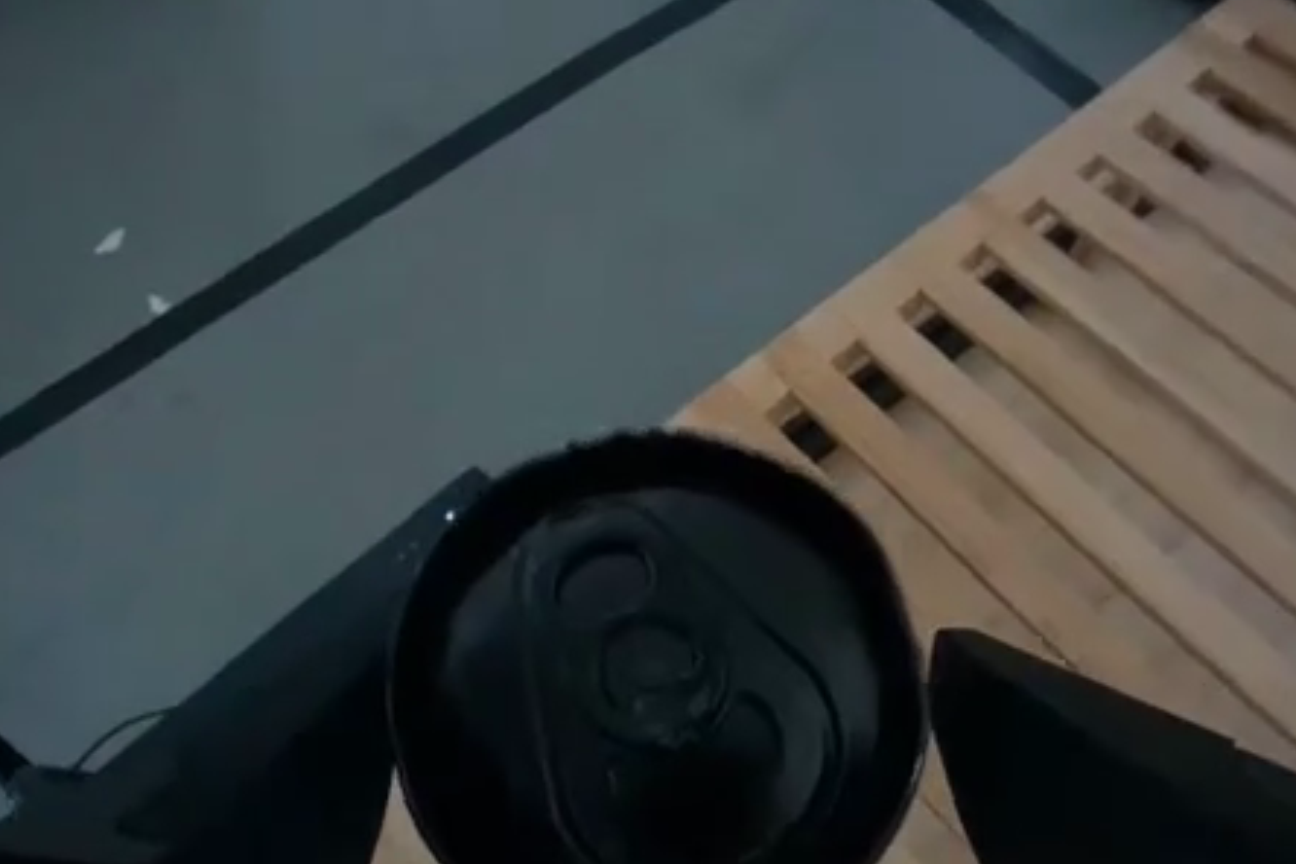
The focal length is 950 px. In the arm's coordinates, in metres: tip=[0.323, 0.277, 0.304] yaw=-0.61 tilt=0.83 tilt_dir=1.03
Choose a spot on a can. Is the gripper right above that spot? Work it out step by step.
Can: pixel (658, 725)
Going straight down, the gripper lands at: (692, 682)
Offset right in the picture ≈ -0.003 m
Offset up in the picture ≈ -0.011 m
Picture right, in the arm's axes = (cos(yaw), sin(yaw)) = (cos(-0.61), sin(-0.61)) = (0.820, -0.573)
Picture up, in the arm's axes = (-sin(yaw), cos(yaw)) = (0.573, 0.820)
Move = offset right * picture right + offset up * picture up = -0.003 * (0.820, -0.573) + (-0.011) * (0.573, 0.820) = (-0.009, -0.007) m
New position = tip + move = (0.323, 0.277) + (-0.009, -0.007) = (0.314, 0.270) m
Length of the move = sqrt((-0.009)^2 + (-0.007)^2) = 0.011 m
Lined up (within 0.02 m)? 0.011 < 0.02, so yes
